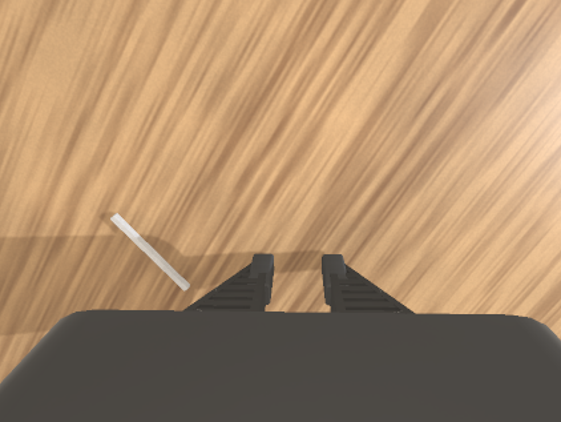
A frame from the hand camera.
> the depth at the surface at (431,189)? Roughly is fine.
Close to 128mm.
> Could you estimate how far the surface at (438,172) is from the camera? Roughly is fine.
Maybe 127mm.
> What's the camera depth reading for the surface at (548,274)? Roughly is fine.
It's roughly 140mm from the lens.
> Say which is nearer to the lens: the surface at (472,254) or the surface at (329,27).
The surface at (329,27).
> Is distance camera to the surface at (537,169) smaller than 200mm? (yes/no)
Yes
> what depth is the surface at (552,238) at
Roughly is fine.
135mm, roughly.
